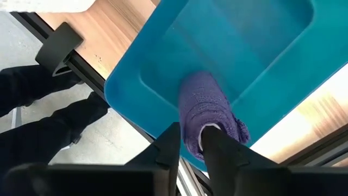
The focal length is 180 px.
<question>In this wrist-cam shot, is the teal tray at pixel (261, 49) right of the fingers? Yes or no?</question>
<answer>yes</answer>
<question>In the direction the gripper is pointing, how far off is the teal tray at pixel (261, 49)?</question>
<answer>~0.094 m</answer>
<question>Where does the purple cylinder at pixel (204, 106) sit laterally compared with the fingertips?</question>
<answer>0.009 m to the right</answer>
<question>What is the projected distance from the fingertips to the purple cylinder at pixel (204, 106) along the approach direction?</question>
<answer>~0.010 m</answer>
